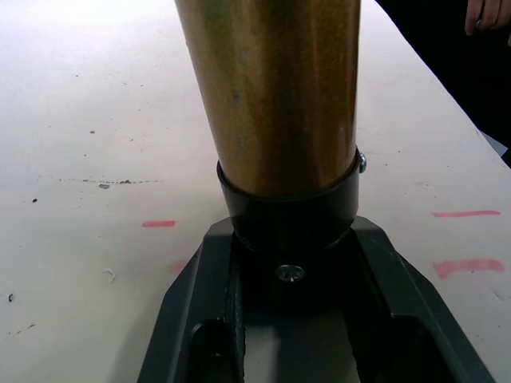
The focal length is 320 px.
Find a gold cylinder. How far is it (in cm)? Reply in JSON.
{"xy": [290, 112], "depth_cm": 5.2}
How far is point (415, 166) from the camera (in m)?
0.13
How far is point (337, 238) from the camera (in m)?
0.07
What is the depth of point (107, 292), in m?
0.09
